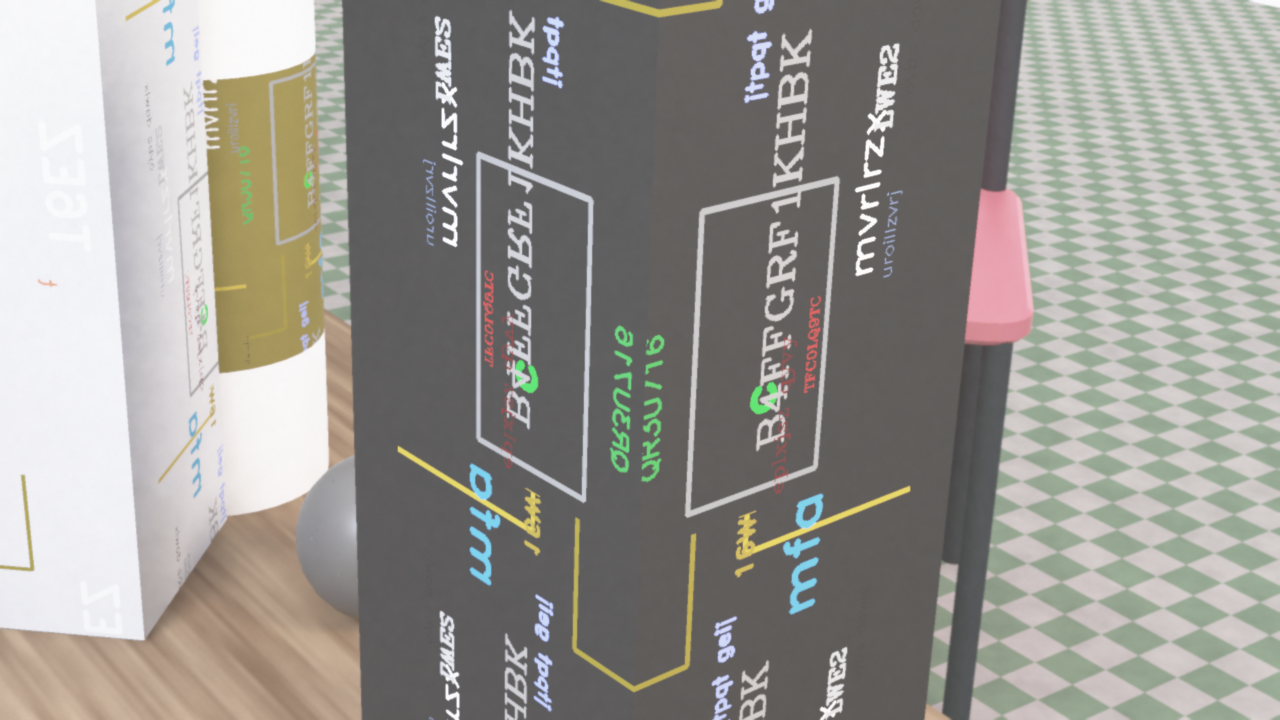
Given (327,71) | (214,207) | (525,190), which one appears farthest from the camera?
(327,71)

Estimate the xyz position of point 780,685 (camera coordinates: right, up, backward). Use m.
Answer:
(0.022, -0.050, -0.293)

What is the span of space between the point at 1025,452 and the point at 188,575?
85.68 inches

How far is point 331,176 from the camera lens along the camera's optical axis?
3.575 meters

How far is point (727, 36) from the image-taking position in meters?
0.242

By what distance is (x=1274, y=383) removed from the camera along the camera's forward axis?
9.168 ft

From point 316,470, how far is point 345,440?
0.029 m

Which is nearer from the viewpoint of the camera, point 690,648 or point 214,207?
point 690,648

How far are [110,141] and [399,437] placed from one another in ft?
0.410

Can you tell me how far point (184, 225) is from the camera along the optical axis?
440 millimetres

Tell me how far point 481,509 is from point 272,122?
0.654 ft

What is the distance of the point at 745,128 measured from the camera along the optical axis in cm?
24.9

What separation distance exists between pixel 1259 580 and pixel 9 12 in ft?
6.793

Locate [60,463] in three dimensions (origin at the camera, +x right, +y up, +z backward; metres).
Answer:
(-0.127, -0.023, -0.418)

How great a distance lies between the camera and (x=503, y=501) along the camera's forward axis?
285 mm

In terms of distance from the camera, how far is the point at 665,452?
25.9 centimetres

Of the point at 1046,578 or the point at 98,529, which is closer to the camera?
the point at 98,529

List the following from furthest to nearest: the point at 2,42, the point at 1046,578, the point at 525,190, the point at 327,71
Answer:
the point at 327,71 → the point at 1046,578 → the point at 2,42 → the point at 525,190

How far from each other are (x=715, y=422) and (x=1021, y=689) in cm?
181.2

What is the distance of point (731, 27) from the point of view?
0.242 metres

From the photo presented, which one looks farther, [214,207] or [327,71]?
[327,71]

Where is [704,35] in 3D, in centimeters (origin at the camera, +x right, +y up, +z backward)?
(0.8, 4.1, -23.9)

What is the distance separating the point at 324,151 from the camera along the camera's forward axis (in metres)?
3.724
